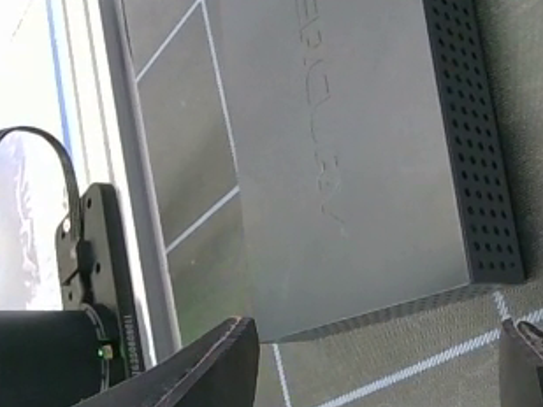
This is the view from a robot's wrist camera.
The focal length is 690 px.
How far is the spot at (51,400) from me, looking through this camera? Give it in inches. It's about 13.3 in away.
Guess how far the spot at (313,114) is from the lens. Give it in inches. Estimated at 9.1 in.
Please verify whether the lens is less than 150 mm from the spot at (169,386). yep
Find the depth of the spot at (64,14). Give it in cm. Close to 49.7 cm.
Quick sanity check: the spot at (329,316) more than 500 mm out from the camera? nope
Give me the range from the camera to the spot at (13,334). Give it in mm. Looks like 345 mm.
